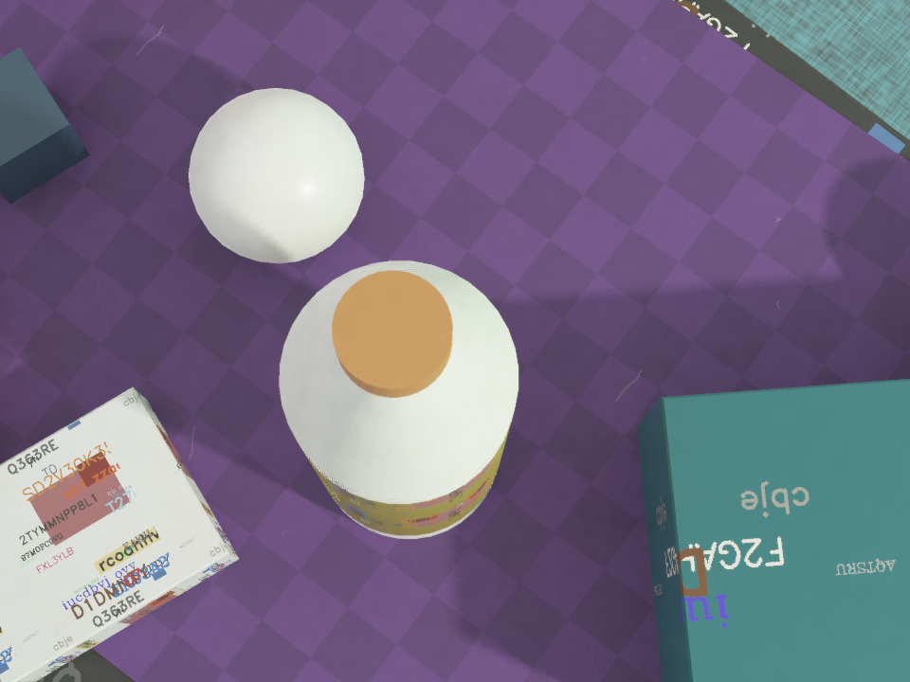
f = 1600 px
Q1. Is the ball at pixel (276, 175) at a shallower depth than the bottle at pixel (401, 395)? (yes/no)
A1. No.

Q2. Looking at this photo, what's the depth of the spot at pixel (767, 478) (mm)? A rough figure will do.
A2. 533 millimetres.

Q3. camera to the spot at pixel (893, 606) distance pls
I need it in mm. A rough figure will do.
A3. 525 millimetres.

